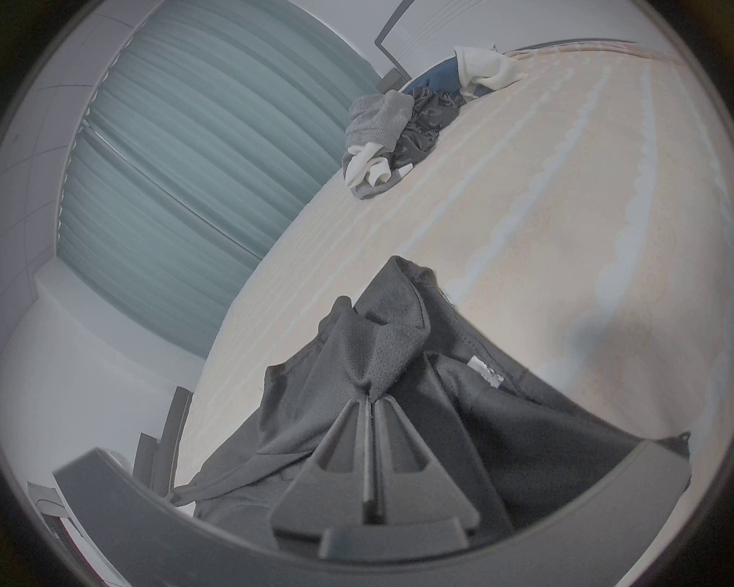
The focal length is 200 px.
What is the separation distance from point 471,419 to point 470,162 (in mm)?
240

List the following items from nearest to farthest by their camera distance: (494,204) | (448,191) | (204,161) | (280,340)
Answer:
(494,204) → (448,191) → (280,340) → (204,161)

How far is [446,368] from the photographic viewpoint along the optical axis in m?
0.090

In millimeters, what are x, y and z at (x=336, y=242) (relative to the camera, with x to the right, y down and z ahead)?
(-51, -85, 323)

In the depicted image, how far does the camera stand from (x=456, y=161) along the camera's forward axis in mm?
203

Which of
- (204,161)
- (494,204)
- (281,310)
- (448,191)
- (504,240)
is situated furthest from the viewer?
(204,161)

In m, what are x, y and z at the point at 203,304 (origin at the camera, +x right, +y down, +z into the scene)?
(-1.611, 0.107, 1.619)

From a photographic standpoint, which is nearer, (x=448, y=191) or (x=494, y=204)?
(x=494, y=204)

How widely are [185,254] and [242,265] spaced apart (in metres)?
0.538

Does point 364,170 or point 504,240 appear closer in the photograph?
point 504,240

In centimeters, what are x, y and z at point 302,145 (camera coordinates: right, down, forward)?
(-45.7, -105.9, 117.5)

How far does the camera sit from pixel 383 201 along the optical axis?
28.3 cm

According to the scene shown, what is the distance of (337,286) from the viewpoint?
23.6 cm

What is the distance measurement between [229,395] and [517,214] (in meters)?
0.521

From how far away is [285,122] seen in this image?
105.1 cm

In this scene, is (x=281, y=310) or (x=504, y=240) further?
(x=281, y=310)

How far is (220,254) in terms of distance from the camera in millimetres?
1434

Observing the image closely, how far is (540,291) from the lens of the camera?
0.082 m

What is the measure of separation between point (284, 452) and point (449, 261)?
195mm

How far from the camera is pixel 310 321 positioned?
23.6 cm

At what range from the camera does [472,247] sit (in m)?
0.128

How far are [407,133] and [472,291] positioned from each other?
0.276 meters

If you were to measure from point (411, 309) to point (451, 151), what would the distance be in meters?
0.250
